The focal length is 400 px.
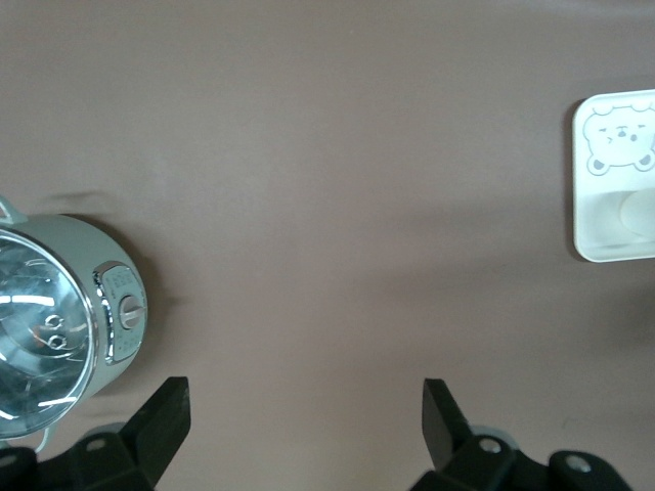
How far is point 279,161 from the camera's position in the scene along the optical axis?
535 mm

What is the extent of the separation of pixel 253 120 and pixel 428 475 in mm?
509

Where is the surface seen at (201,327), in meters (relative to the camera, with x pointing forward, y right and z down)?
(0.564, -0.185, 0.111)

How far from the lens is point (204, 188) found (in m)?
0.540

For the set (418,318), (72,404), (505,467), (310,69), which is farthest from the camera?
(418,318)

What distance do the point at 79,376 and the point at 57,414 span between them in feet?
0.142

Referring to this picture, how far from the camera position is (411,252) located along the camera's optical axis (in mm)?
550

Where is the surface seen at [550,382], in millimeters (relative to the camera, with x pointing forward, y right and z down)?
(573, 319, 193)

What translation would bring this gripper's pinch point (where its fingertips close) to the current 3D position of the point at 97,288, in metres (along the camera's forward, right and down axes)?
(0.275, -0.250, -0.019)

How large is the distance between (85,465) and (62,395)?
44.7 centimetres

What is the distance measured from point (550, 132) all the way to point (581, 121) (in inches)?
1.63

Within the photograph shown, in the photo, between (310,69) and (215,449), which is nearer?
(310,69)

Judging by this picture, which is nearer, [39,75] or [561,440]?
[39,75]

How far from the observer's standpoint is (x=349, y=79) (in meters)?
0.522

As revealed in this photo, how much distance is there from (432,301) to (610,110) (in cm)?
34.5

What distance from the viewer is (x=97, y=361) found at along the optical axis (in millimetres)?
441

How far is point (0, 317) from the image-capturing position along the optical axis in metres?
0.480

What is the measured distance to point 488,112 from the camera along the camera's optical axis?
0.527 metres

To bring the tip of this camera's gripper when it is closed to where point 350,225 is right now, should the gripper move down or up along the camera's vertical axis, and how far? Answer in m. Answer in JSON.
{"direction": "up", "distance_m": 0.096}

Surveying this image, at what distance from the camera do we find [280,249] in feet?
1.804

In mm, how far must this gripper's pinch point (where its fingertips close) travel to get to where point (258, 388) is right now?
444

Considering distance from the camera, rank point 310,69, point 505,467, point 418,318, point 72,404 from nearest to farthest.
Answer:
point 505,467, point 72,404, point 310,69, point 418,318

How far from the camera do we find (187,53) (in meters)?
0.518

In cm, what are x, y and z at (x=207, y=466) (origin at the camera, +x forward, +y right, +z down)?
(59.1, -18.5, 32.6)

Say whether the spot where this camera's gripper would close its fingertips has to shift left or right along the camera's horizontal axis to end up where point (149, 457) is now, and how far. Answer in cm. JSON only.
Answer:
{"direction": "left", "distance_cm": 4.5}

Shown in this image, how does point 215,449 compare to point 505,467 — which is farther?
point 215,449

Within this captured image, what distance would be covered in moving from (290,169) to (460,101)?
0.799 feet
